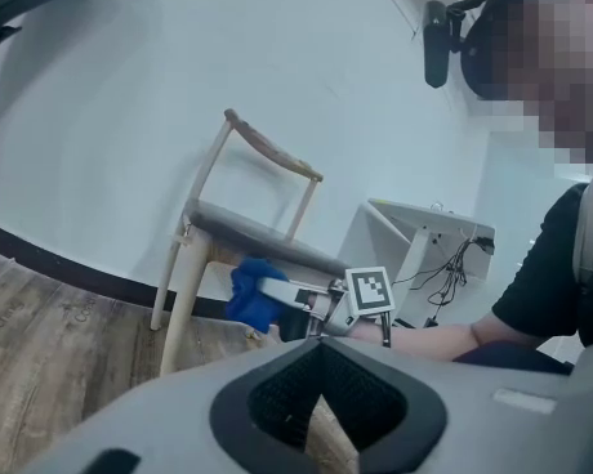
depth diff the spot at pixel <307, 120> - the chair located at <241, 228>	48 cm.
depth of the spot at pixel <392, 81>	92 cm.
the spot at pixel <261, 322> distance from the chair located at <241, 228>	13 cm.
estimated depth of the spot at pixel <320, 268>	35 cm.
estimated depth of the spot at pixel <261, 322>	25 cm.
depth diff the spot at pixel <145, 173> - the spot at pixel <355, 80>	-28 cm.
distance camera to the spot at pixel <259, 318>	25 cm.
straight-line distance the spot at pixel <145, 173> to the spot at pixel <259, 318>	58 cm.
